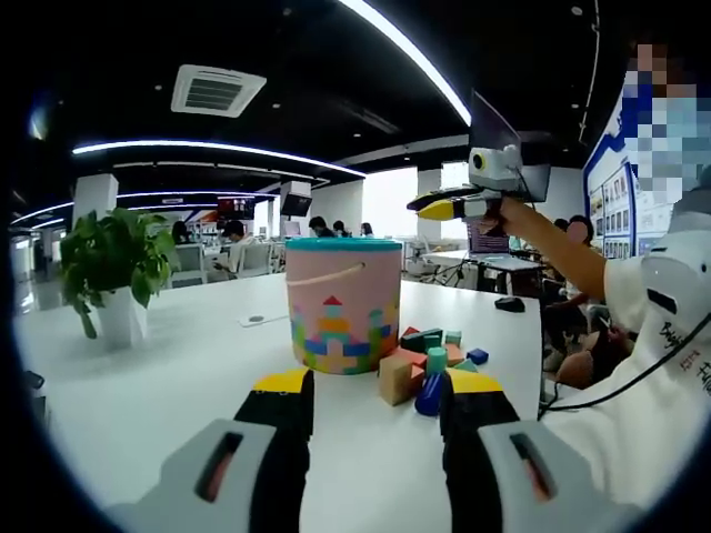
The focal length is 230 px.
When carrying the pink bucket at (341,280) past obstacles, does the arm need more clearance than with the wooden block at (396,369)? yes
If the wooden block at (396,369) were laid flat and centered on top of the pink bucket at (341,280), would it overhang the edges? no
